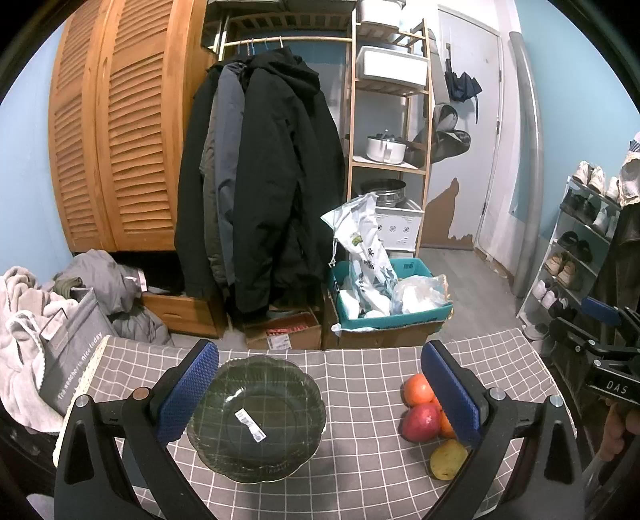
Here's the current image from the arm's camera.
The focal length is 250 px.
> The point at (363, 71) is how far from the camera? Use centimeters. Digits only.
58.6
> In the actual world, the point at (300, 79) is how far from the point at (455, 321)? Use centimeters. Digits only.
127.0
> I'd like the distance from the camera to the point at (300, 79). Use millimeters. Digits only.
557
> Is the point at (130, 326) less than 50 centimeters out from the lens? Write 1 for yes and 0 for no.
0
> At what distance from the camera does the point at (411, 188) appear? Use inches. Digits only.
43.6
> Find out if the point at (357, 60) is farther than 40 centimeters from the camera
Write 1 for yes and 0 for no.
1
